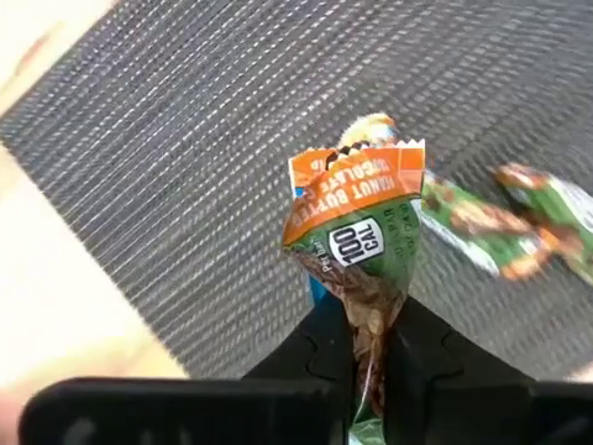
Guess how far the spot at pixel x=141, y=160 is from the lens.
[A] 164mm [B] 405mm [C] 257mm [D] 636mm
C
Depth estimate for the spot at pixel x=549, y=147, please.
[A] 2226mm [B] 490mm [C] 230mm [D] 1044mm
C
Which would the camera see as farther away: the spot at pixel x=555, y=83 or the spot at pixel x=436, y=320?
[A] the spot at pixel x=436, y=320 [B] the spot at pixel x=555, y=83
B
Work out how far the spot at pixel x=96, y=124 is from the camera's viewpoint.
[A] 362mm [B] 258mm
B
is the spot at pixel x=213, y=229 further away than 600mm from cam
[A] Yes [B] No
B
What's the camera depth reading for the spot at pixel x=203, y=33?
[A] 245mm [B] 74mm [C] 135mm
A
